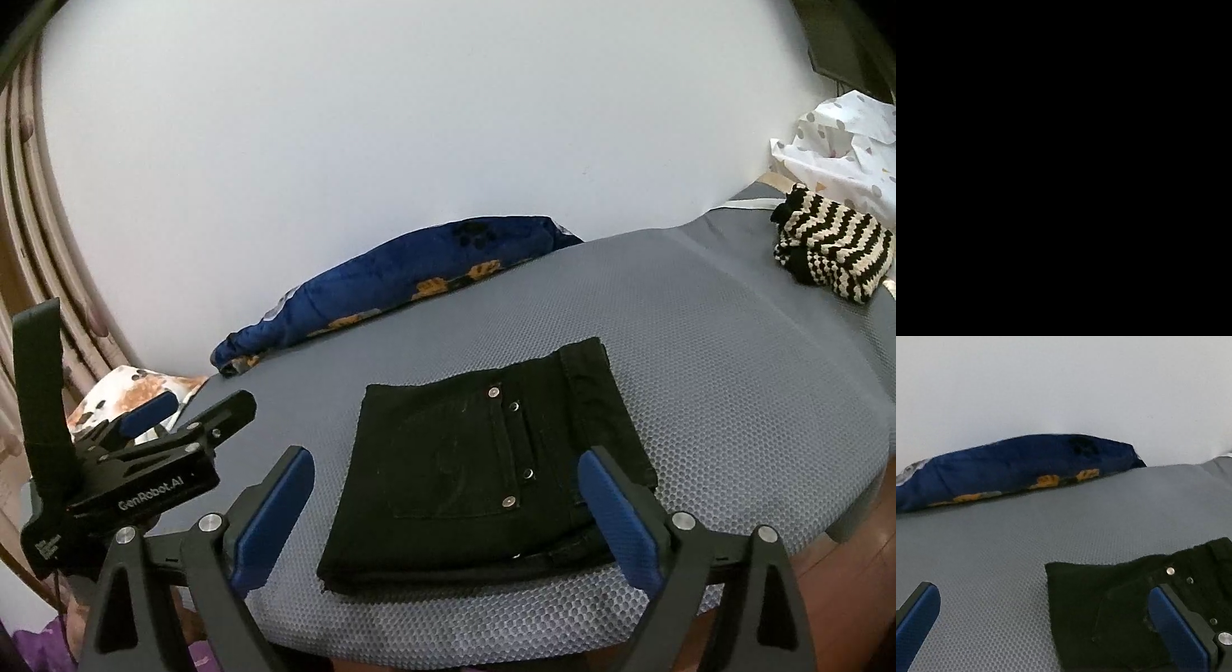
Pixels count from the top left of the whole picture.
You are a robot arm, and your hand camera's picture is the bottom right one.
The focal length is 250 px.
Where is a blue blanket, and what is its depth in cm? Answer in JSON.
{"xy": [993, 481], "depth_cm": 55.2}
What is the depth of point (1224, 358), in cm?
55.8
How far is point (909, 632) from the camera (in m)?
0.077
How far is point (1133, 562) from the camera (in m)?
0.308
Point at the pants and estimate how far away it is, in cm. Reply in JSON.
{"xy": [1122, 626], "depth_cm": 24.7}
